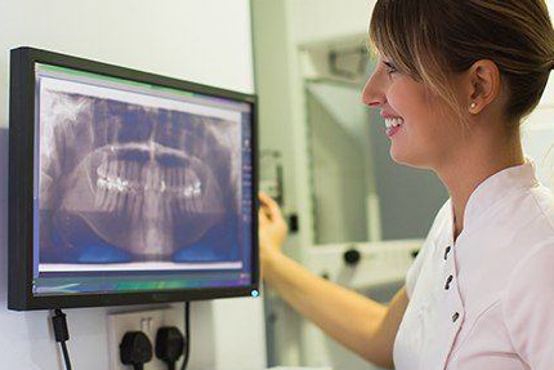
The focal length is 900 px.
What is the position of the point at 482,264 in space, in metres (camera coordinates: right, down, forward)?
(0.30, 0.12, 1.32)

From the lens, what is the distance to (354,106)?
2.68 metres

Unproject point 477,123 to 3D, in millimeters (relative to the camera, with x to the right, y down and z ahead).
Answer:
(306, -94, 1367)

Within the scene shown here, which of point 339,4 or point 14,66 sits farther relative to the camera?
point 339,4

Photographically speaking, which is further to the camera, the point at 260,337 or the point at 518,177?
the point at 260,337

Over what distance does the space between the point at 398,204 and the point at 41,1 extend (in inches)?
80.6

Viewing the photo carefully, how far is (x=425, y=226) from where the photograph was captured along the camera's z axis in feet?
10.5

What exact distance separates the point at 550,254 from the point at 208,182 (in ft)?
2.13

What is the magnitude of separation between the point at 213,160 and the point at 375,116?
1584mm

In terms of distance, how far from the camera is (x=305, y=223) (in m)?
2.25

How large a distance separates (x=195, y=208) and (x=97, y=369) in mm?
325

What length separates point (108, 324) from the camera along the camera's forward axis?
59.4 inches

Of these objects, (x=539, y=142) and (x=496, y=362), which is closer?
(x=496, y=362)

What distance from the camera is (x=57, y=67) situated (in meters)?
1.33

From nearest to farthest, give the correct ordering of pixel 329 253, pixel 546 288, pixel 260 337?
1. pixel 546 288
2. pixel 260 337
3. pixel 329 253

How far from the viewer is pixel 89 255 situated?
1383mm

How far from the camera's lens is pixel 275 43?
234 cm

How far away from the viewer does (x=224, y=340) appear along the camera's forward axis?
1.79m

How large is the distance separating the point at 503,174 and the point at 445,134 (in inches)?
4.2

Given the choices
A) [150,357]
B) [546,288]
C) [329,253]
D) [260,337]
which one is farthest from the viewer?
[329,253]

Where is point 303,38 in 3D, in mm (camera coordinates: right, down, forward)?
(69, -382, 2326)

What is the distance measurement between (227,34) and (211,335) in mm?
614

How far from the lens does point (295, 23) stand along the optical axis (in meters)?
2.33
